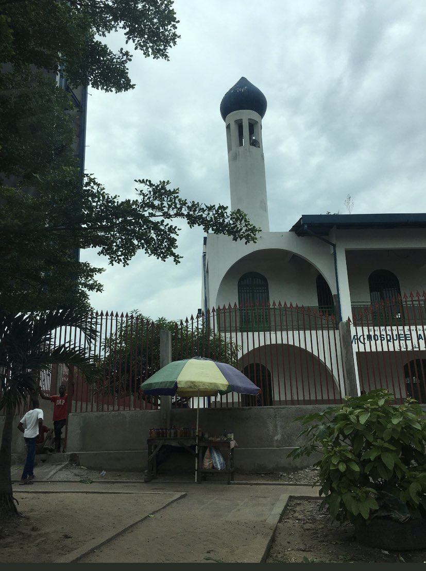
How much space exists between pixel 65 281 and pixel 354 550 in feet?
19.1

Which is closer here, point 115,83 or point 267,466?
point 115,83

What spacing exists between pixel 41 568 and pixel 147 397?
251 inches

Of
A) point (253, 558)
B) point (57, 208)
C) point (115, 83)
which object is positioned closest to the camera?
point (253, 558)

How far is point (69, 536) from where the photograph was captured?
4289 mm

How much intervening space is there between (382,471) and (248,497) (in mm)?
3135

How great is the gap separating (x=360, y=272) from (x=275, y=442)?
34.9 feet

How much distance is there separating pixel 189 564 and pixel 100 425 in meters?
5.88

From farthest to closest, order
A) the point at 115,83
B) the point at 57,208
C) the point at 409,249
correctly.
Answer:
the point at 409,249
the point at 115,83
the point at 57,208

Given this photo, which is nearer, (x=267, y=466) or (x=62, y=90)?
(x=62, y=90)

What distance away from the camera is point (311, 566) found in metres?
3.20

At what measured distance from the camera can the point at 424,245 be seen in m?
16.2

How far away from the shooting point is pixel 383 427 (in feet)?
13.0

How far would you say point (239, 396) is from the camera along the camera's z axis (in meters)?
9.48

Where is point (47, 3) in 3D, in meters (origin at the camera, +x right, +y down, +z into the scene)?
(-1.82, -3.10, 5.19)

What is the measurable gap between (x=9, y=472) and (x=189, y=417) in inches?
171

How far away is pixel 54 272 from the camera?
7.26 meters

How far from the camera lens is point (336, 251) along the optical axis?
16.0 metres

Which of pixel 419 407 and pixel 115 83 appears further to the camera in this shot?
pixel 115 83

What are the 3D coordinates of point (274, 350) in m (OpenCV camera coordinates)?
(1.98, 2.11, 15.27)

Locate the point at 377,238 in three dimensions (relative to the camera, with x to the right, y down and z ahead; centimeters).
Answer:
(567, -161, 1631)

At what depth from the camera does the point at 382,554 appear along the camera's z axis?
12.8ft

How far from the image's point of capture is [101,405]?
891 cm
